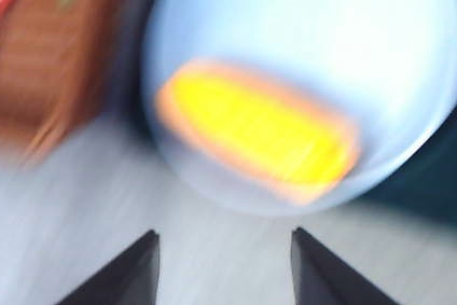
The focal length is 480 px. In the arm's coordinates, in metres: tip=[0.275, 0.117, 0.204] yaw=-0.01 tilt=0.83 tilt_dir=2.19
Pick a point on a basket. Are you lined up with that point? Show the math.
Basket: pixel (22, 43)
Where the gripper would land if lowered straight down: (398, 255)
Offset right in the image ~ -0.307 m
Offset up in the image ~ 0.185 m
Image right, in the arm's axes = (cos(yaw), sin(yaw)) = (cos(-0.01), sin(-0.01)) = (1.000, -0.010)
Image up, in the arm's axes = (-sin(yaw), cos(yaw)) = (0.010, 1.000)
Move = offset right * image right + offset up * image up = -0.307 * (1.000, -0.010) + 0.185 * (0.010, 1.000) = (-0.305, 0.188) m
Goal = tip + move = (0.275, 0.117) + (-0.305, 0.188) = (-0.030, 0.305) m
Distance to move = sqrt((-0.305)**2 + 0.188**2) = 0.358 m
Lined up (within 0.02 m)? 0.358 >= 0.02, so no
